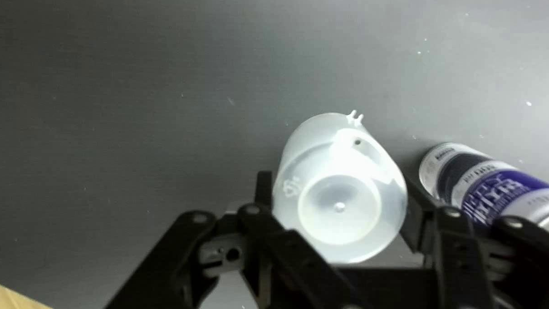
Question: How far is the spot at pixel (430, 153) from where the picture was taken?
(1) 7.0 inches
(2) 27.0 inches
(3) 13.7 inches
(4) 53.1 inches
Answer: 3

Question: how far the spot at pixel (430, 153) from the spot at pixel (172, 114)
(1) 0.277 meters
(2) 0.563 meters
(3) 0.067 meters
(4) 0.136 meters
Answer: 1

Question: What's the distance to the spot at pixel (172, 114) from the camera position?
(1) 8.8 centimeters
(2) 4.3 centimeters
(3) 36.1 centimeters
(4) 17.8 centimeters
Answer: 3

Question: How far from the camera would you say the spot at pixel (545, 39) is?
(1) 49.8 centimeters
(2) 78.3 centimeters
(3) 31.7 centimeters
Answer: 3

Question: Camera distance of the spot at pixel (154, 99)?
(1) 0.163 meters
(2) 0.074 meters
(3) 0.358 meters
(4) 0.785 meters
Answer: 3

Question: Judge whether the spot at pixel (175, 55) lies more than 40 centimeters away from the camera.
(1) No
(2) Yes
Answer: 1

